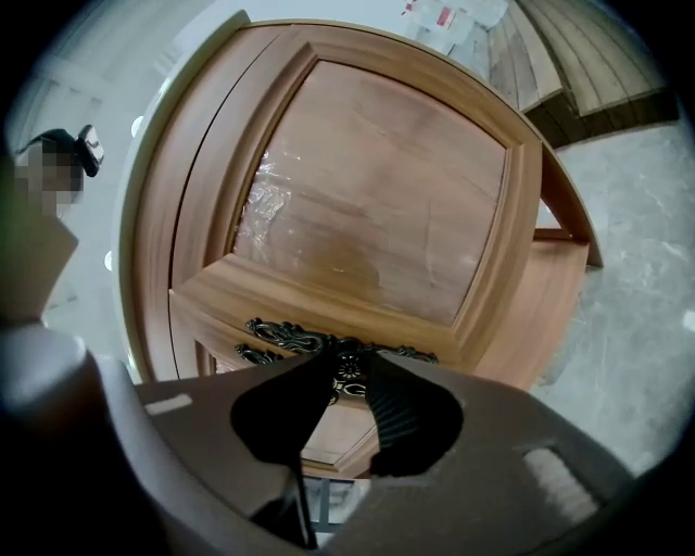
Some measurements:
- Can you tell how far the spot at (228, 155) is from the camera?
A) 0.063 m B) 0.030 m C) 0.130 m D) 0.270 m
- C) 0.130 m
